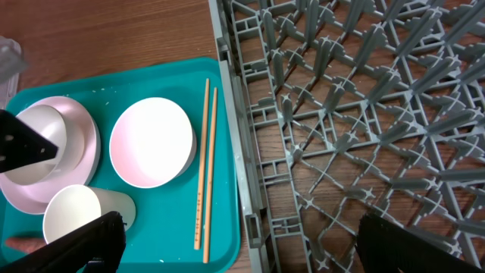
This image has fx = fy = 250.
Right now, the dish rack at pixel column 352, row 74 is 294mm from the gripper tips.
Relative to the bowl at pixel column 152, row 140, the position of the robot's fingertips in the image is lower.
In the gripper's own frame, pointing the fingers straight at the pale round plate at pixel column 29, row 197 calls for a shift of 337mm to the left and 179mm down.
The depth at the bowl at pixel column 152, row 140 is 361mm.
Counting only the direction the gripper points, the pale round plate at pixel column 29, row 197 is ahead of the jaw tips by 237mm.
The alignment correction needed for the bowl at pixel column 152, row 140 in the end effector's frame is 130mm to the left and 86mm down.
